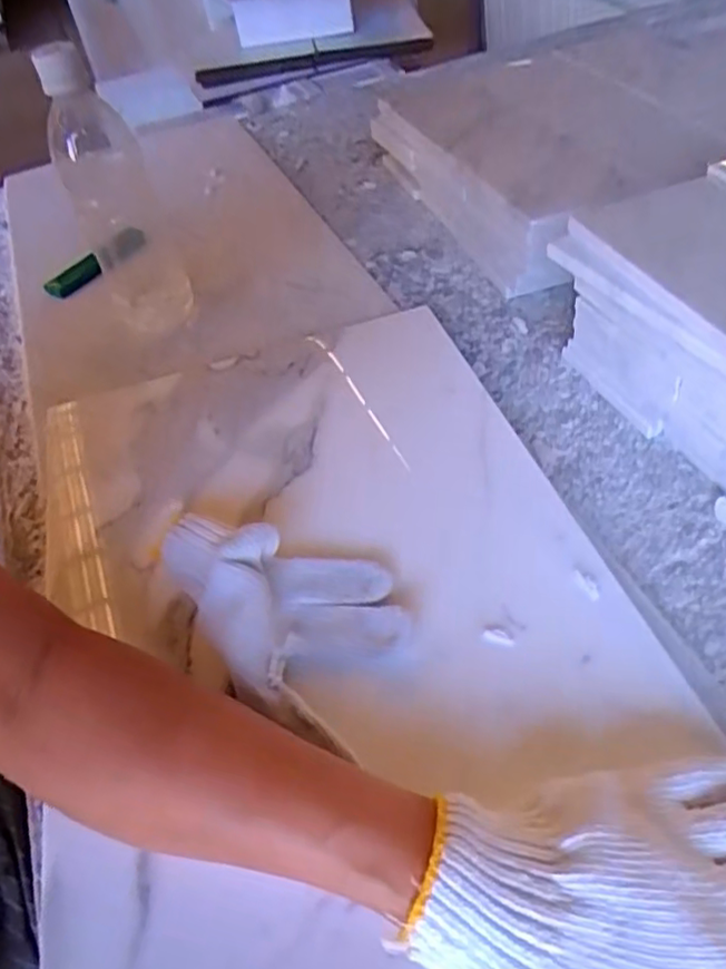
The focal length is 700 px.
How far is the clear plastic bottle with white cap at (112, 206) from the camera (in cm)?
56.4
